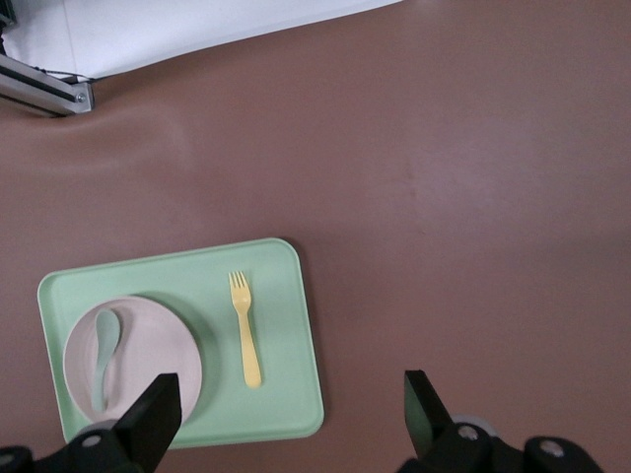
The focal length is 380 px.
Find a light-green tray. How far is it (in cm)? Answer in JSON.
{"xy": [187, 281], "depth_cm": 52.0}
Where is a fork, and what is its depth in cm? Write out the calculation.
Pixel: (240, 290)
Edge pixels: (237, 272), (255, 387)
Apparent span = √((255 - 237)² + (387 - 272)²) = 116 px
True span ≈ 15.9 cm
Distance from the camera = focal length · true span / apparent span = 380 · 15.9 / 116 = 52.1 cm
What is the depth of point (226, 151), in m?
0.504
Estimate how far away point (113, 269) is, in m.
0.532
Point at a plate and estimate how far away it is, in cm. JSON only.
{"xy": [156, 344], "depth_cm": 53.0}
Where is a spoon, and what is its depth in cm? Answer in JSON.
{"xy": [108, 324], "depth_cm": 53.5}
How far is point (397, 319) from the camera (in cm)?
49.3
